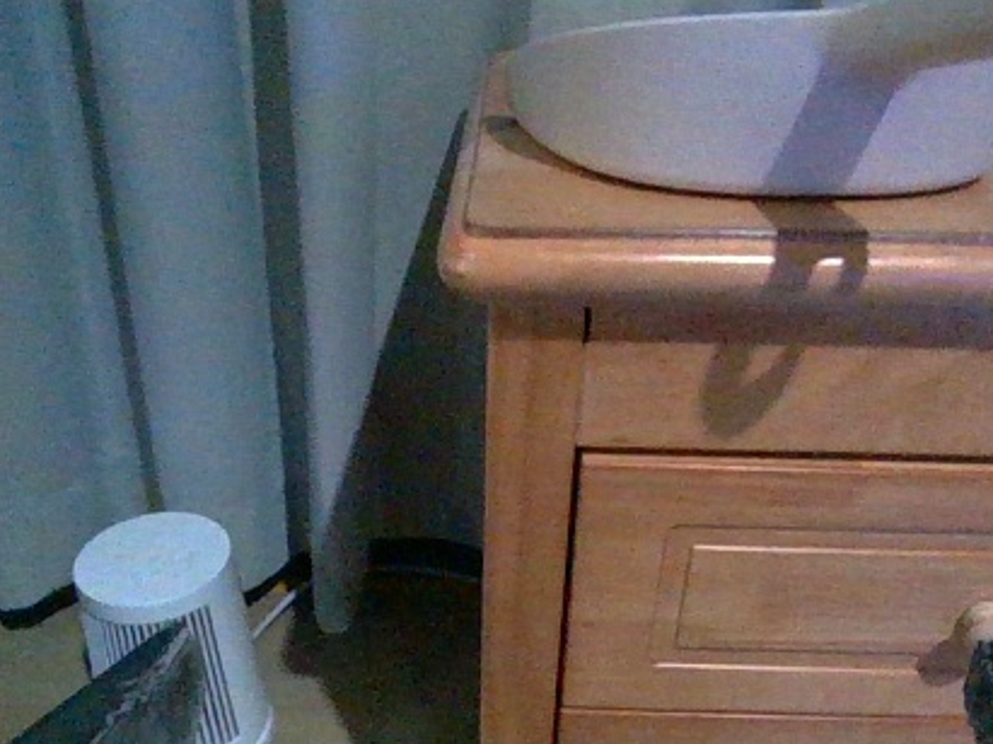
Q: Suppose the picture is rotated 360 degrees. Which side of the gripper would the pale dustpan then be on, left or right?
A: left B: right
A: B
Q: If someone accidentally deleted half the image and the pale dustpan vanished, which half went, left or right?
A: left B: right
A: B
